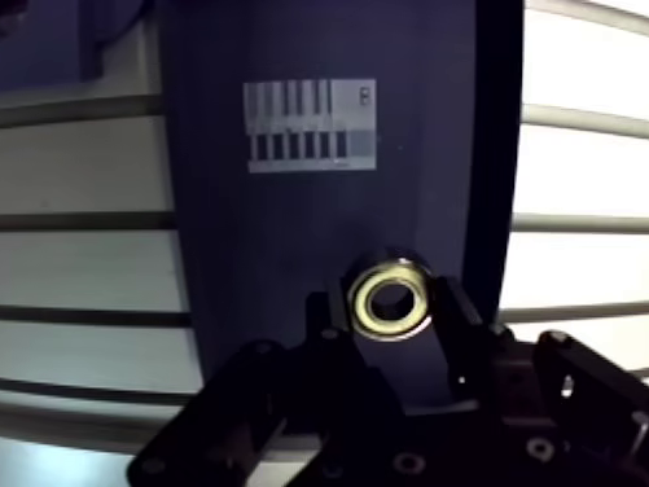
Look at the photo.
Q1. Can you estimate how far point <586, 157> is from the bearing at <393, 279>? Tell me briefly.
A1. About 113mm.

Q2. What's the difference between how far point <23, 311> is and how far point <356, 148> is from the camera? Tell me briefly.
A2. Point <23, 311> sits 29mm further back.

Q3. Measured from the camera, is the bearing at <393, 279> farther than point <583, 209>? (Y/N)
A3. N.

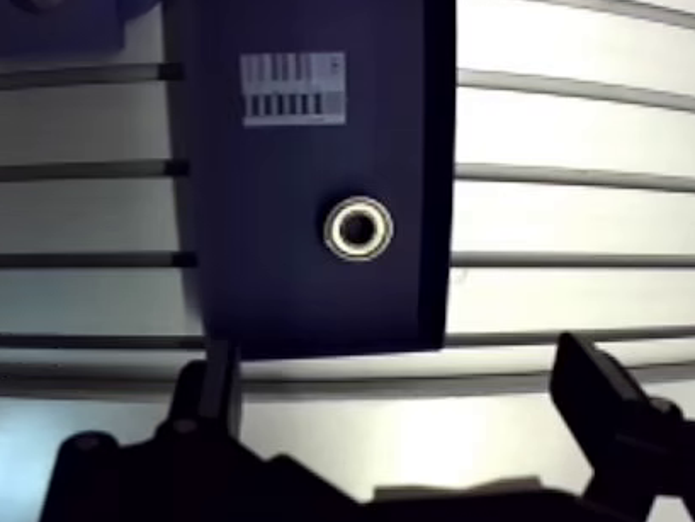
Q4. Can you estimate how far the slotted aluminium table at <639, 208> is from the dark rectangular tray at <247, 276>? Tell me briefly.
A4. About 235mm.

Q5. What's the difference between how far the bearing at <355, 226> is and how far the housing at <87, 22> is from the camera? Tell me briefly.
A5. The bearing at <355, 226> sits 68mm further back.

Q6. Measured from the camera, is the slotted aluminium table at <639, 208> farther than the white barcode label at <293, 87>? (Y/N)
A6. Y.

